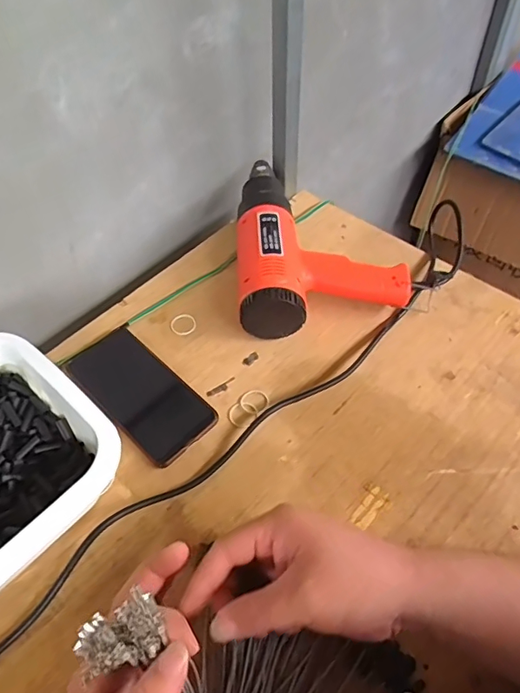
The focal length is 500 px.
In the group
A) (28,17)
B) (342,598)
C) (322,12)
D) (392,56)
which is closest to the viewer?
(342,598)

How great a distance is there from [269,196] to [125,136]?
0.179 m

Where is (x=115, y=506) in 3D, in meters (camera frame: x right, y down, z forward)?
(-0.131, 0.146, 0.453)

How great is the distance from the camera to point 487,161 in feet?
3.753

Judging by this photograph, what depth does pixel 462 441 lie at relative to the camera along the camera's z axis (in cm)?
47.6

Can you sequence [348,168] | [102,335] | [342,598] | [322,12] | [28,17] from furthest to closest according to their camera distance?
[348,168] → [322,12] → [102,335] → [28,17] → [342,598]

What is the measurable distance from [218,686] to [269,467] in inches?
6.93

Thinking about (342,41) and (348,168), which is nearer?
(342,41)

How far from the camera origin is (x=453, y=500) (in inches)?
17.53

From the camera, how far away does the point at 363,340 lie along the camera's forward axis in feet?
1.828

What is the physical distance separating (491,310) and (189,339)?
350 millimetres

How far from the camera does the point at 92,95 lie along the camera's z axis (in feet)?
1.695

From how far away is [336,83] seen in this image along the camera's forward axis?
861 millimetres

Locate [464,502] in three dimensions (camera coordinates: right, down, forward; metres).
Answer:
(0.182, 0.138, 0.443)

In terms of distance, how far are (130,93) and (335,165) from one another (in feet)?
1.764

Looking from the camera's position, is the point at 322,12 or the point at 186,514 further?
the point at 322,12

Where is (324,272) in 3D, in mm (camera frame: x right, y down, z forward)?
(73, -84, 564)

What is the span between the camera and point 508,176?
1.121 metres

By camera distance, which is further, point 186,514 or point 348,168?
point 348,168

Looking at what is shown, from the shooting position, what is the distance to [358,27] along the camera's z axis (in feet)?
2.667

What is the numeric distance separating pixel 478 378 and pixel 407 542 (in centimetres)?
19.6

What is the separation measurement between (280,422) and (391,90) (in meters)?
0.789

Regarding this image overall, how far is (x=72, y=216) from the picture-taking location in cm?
56.5
